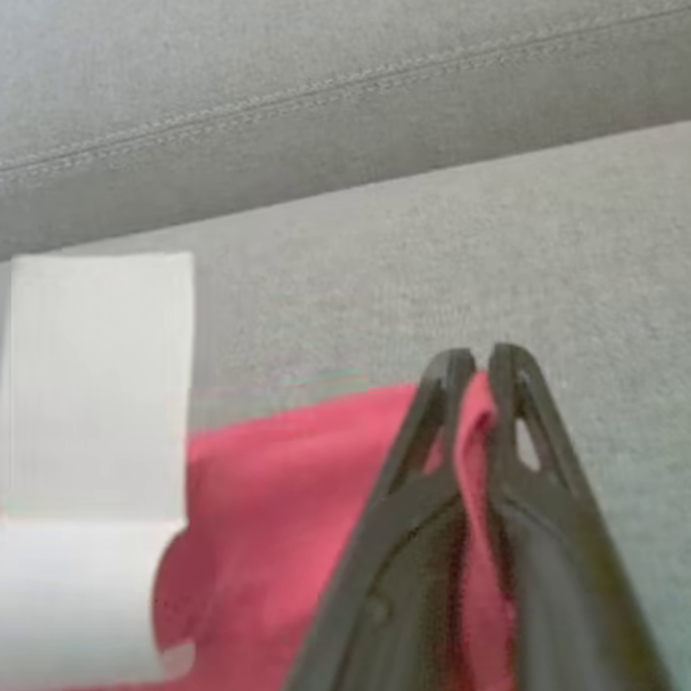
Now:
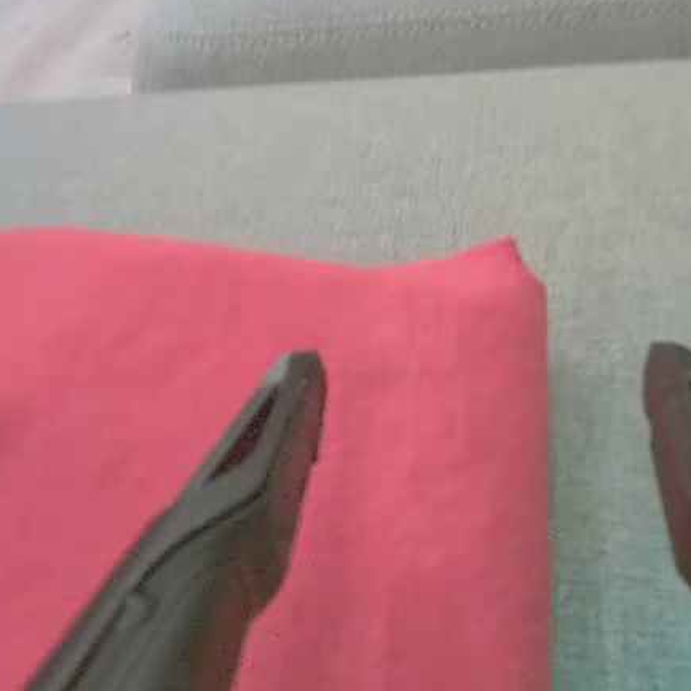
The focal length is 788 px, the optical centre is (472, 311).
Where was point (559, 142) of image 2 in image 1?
[247, 397]
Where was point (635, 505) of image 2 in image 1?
out of view
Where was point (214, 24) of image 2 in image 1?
out of view
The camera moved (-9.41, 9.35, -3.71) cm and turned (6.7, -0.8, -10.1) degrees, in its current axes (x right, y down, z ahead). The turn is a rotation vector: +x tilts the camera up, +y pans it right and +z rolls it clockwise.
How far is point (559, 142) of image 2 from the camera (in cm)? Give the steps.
Match in image 1: (247, 397)
Lens distortion: small
Corrected for the turn = (247, 397) rotated by (-6.7, 0.8, 10.1) degrees = (235, 450)
Parallax in x = 235 - 559 = -324 px
Pixels from centre = 235 - 472 = -237 px
Depth = (focal length * move right - pixels from centre * move ahead) / parallax = (788 * (-9.41) - (-237) * (-3.71)) / (-324) = (-7415.08 - 879.27) / (-324) = -8294.35 / (-324) = 25.6 cm
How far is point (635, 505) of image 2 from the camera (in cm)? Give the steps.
Match in image 1: out of view, so can't triangulate
Estimated depth: about 15.0 cm
